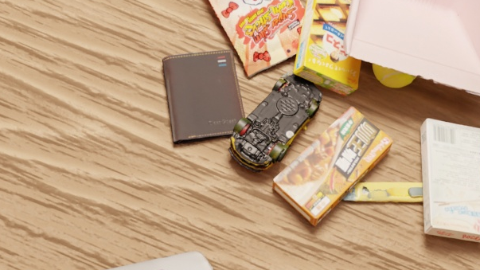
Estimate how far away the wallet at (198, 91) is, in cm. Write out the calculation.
Endpoints: (197, 52), (209, 138)
Real size ≈ 11.3 cm
Size in pixels = √((209 − 197)² + (138 − 52)²) = 87 px
Focal length ≈ 730 px
Distance = focal length × real size / size in pixels = 730 × 11.3 / 87 = 94.8 cm
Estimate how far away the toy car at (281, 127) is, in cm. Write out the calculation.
Endpoints: (306, 80), (242, 166)
Real size ≈ 13.8 cm
Size in pixels = √((306 − 242)² + (166 − 80)²) = 107 px
Distance = focal length × real size / size in pixels = 730 × 13.8 / 107 = 94.1 cm
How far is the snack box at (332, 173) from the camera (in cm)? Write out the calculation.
Endpoints: (290, 204), (374, 124)
Real size ≈ 14.9 cm
Size in pixels = √((374 − 290)² + (204 − 124)²) = 116 px
Distance = focal length × real size / size in pixels = 730 × 14.9 / 116 = 93.8 cm
